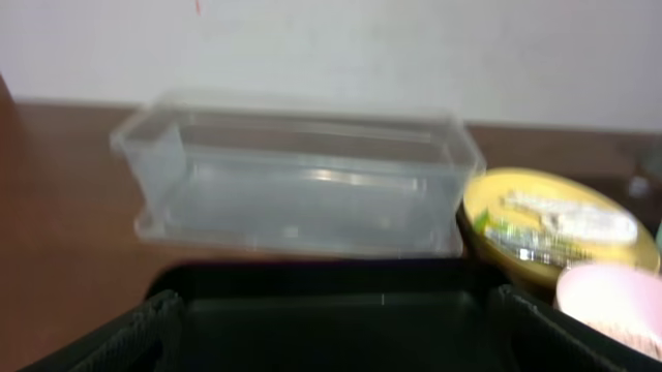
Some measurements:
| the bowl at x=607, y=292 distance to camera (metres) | 0.27 |
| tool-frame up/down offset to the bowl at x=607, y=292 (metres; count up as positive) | -0.12 |
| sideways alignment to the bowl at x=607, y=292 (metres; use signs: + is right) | 0.22 |
